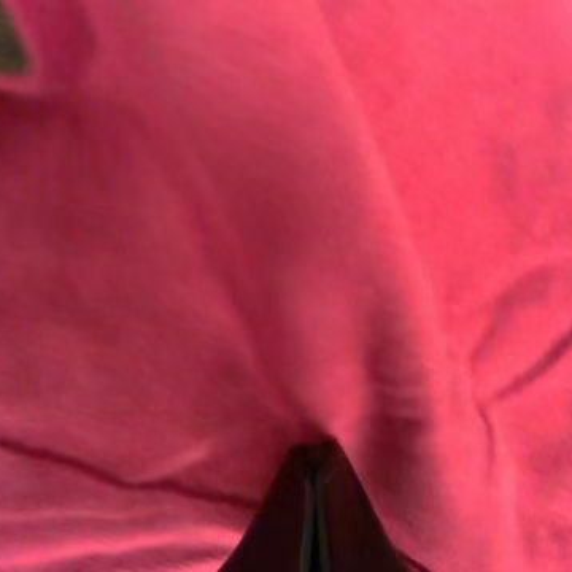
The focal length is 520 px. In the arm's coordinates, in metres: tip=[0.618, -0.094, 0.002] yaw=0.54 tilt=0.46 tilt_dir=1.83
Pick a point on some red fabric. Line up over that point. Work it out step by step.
Red fabric: pixel (420, 229)
Spot straight below the gripper: (307, 452)
Gap right in the image ≈ 0.022 m
Gap up in the image ≈ 0.045 m
Image right, in the arm's axes = (cos(yaw), sin(yaw)) = (cos(0.54), sin(0.54)) = (0.858, 0.514)
Image up, in the arm's axes = (-sin(yaw), cos(yaw)) = (-0.514, 0.858)
Move = gap right × image right + gap up × image up = 0.022 × (0.858, 0.514) + 0.045 × (-0.514, 0.858) = (-0.004, 0.050) m
Goal = tip + move = (0.618, -0.094) + (-0.004, 0.050) = (0.614, -0.044) m
Distance to move = √((-0.004)² + 0.050²) = 0.050 m
Lined up to begin with (within 0.02 m)? 0.050 ≥ 0.02, so no
